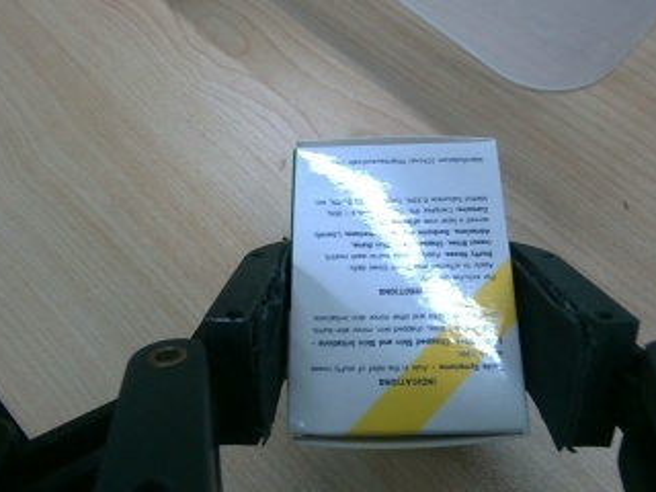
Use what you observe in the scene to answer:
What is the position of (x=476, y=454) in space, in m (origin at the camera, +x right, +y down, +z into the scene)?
(0.040, 0.056, 0.116)

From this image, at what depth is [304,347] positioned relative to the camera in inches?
3.29

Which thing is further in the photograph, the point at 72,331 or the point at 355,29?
the point at 355,29

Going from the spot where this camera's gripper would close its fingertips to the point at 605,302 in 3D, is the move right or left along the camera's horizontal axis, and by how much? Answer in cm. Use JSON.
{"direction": "right", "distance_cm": 2.8}

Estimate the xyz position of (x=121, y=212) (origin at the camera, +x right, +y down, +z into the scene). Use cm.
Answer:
(-6.6, -1.1, 14.8)

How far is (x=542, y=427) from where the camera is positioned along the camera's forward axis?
4.58 inches

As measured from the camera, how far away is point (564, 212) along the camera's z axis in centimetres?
13.5

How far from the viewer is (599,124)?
0.465ft

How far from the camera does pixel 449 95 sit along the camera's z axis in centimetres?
15.0

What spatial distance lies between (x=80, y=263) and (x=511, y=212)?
13.6 centimetres

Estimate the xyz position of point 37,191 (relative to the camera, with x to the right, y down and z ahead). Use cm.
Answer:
(-9.6, -1.8, 15.4)

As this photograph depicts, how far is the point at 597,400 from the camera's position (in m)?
0.066

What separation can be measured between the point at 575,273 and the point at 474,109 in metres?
0.087

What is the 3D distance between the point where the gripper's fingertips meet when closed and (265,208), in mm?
52

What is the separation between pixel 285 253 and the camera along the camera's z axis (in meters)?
0.092

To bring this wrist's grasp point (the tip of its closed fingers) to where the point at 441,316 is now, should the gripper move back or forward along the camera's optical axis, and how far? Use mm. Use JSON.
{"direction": "back", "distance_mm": 29}

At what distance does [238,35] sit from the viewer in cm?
16.6

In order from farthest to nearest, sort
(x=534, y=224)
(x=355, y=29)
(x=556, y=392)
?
1. (x=355, y=29)
2. (x=534, y=224)
3. (x=556, y=392)

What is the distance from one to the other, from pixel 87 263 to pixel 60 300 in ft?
0.043

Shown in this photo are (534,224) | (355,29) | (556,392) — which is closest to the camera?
(556,392)

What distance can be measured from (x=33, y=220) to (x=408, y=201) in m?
0.127

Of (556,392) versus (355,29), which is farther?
(355,29)

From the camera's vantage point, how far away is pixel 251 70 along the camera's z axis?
0.528 feet

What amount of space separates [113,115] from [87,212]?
0.036 m

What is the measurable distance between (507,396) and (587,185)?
0.091 meters

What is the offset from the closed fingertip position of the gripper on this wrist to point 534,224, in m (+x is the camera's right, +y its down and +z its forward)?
(0.048, -0.013, 0.023)

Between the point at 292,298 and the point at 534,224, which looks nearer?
the point at 292,298
